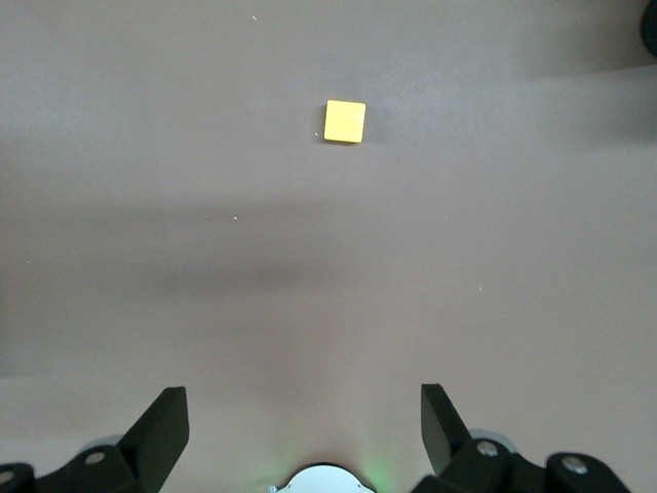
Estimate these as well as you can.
Distance of the spot at pixel 556,79 from the lens in cm? Roughly is fine. Return JSON.

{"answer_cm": 53}

the depth at the spot at pixel 458,423 in cm? Roughly is fine. Return JSON.

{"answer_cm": 12}

depth from camera for the spot at pixel 339,38
Give it in cm. Roughly is fine. Return JSON.

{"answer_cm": 53}

So which is further, the yellow block at 346,122 or the spot at pixel 268,385? Return JSON.

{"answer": "spot at pixel 268,385"}

